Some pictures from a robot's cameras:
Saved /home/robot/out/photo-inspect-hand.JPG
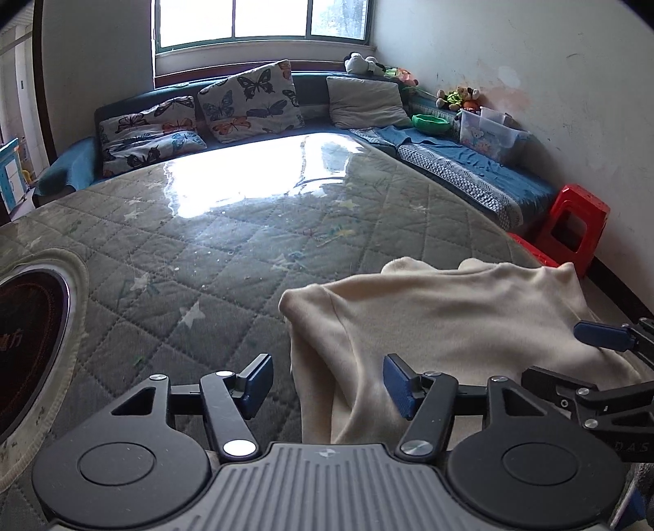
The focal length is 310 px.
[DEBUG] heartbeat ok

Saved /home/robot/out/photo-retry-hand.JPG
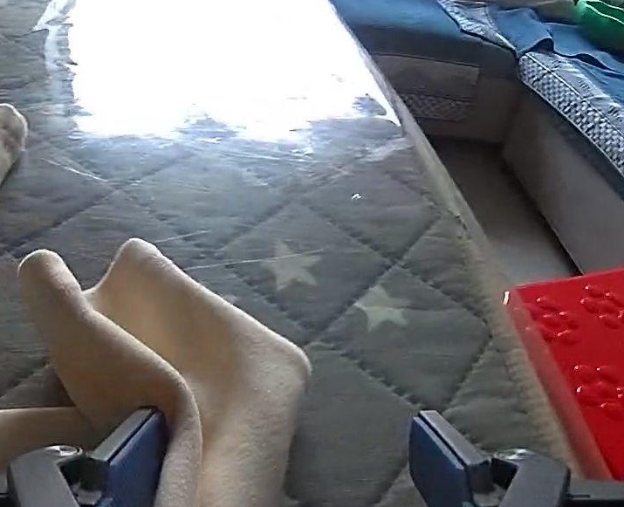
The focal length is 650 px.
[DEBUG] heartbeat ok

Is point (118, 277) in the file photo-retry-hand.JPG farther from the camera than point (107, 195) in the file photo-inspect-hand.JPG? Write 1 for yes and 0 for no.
0
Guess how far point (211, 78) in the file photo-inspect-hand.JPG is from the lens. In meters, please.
1.57 metres
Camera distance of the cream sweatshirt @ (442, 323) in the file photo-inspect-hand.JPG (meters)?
0.19 metres
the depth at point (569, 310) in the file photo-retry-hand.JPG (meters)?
0.59 metres
